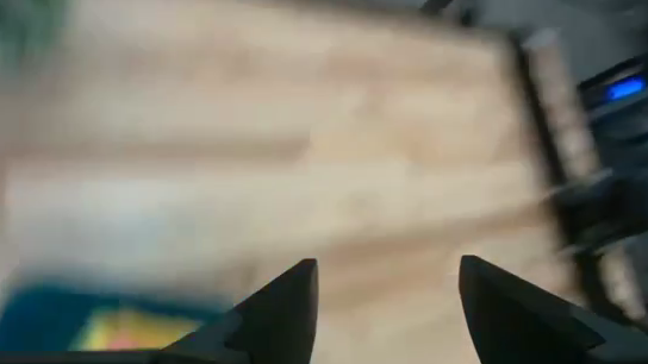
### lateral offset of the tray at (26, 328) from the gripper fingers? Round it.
Left by 25 centimetres

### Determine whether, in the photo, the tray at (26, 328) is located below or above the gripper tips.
Below

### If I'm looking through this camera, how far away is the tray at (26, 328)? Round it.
About 28 centimetres

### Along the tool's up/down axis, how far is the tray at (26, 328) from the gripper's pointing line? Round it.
Down by 12 centimetres

